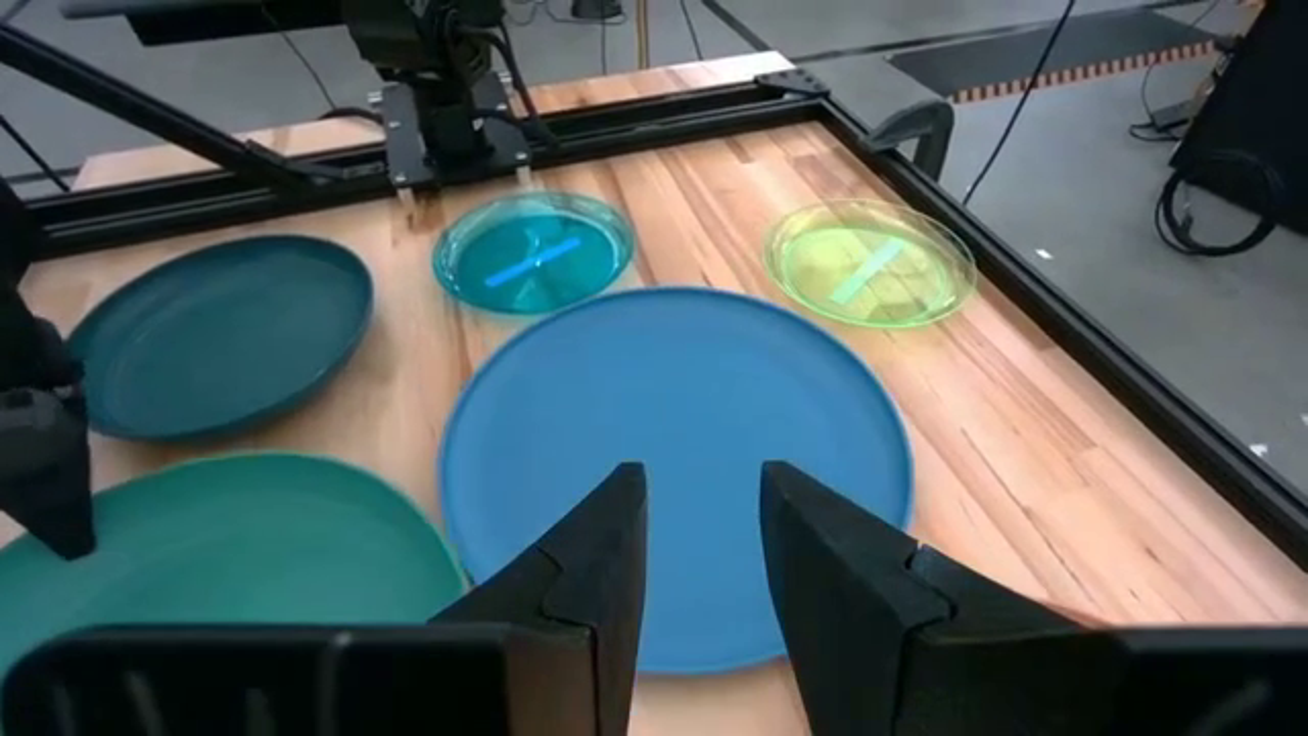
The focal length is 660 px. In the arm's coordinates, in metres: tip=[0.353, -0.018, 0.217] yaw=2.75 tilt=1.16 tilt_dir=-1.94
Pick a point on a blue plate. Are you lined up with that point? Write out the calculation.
Blue plate: pixel (679, 379)
Going straight down, the gripper lands: below the picture
Offset right in the picture: about 0.001 m
Offset up in the picture: about 0.235 m
Picture right, in the arm's axes = (cos(yaw), sin(yaw)) = (cos(2.75), sin(2.75)) = (-0.924, 0.382)
Picture up, in the arm's axes = (-sin(yaw), cos(yaw)) = (-0.382, -0.924)
Move = offset right * picture right + offset up * picture up = 0.001 * (-0.924, 0.382) + 0.235 * (-0.382, -0.924) = (-0.091, -0.217) m
Target = tip + move = (0.353, -0.018) + (-0.091, -0.217) = (0.262, -0.235) m
Distance to move = sqrt((-0.091)^2 + (-0.217)^2) = 0.235 m
Lined up (within 0.02 m)? 0.235 >= 0.02, so no
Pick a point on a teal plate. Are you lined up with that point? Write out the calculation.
Teal plate: pixel (274, 538)
Going straight down, the gripper lands: below the picture
Offset right in the picture: about -0.212 m
Offset up in the picture: about 0.118 m
Picture right, in the arm's axes = (cos(yaw), sin(yaw)) = (cos(2.75), sin(2.75)) = (-0.924, 0.382)
Picture up, in the arm's axes = (-sin(yaw), cos(yaw)) = (-0.382, -0.924)
Move = offset right * picture right + offset up * picture up = -0.212 * (-0.924, 0.382) + 0.118 * (-0.382, -0.924) = (0.151, -0.190) m
Target = tip + move = (0.353, -0.018) + (0.151, -0.190) = (0.504, -0.208) m
Distance to move = sqrt(0.151^2 + (-0.190)^2) = 0.243 m
Lined up (within 0.02 m)? 0.243 >= 0.02, so no
